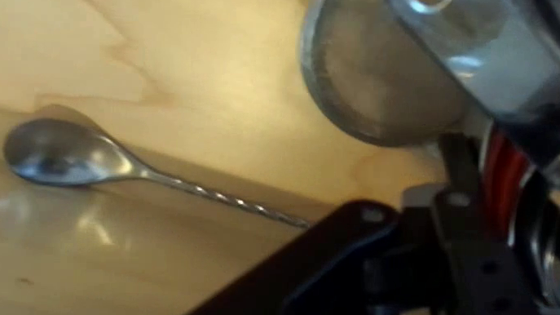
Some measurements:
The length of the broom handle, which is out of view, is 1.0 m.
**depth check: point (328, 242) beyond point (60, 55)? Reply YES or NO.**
NO

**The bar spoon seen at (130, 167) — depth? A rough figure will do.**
about 25 cm

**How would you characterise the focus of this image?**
Soft and somewhat blurry.

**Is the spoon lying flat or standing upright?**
The spoon is lying flat.

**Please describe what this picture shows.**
A metal utensil with a twisted handle lies on a pale wooden surface, with a round grey-rimmed object, other metallic and red items, and black gripper parts nearby.

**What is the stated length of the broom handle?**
1.0 m

